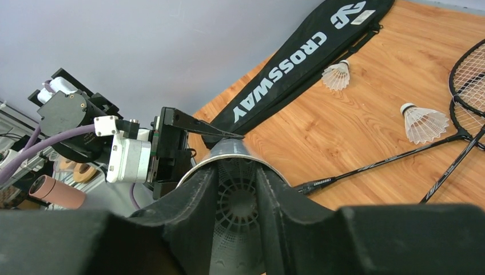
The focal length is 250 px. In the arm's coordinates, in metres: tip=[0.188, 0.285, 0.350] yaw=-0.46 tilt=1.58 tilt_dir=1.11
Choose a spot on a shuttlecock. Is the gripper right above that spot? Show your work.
Shuttlecock: at (426, 124)
Going straight down, the gripper lands at: (230, 165)
Gap right in the image: about 0.211 m
Gap up in the image: about 0.197 m
Image right, in the arm's axes = (cos(yaw), sin(yaw)) = (cos(-0.46), sin(-0.46)) = (0.896, -0.444)
Image up, in the arm's axes = (-sin(yaw), cos(yaw)) = (0.444, 0.896)
Move = gap right * image right + gap up * image up = 0.211 * (0.896, -0.444) + 0.197 * (0.444, 0.896) = (0.277, 0.083) m
Target = tip + move = (0.188, 0.285) + (0.277, 0.083) = (0.465, 0.368) m
Distance to move = sqrt(0.277^2 + 0.083^2) = 0.289 m
Lined up (within 0.02 m)? 0.289 >= 0.02, so no
